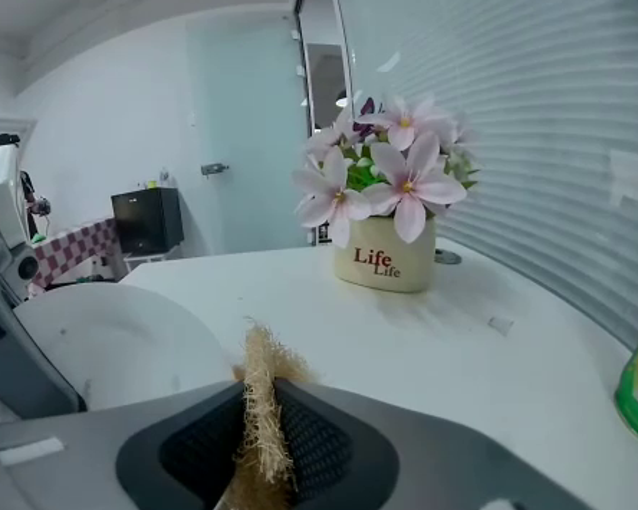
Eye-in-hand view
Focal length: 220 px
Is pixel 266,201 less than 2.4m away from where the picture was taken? Yes.
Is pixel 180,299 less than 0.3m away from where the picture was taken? Yes.
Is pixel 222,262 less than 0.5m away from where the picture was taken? Yes.
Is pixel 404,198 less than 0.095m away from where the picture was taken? No.
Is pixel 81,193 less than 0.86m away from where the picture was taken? No.
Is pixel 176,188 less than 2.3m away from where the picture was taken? Yes.
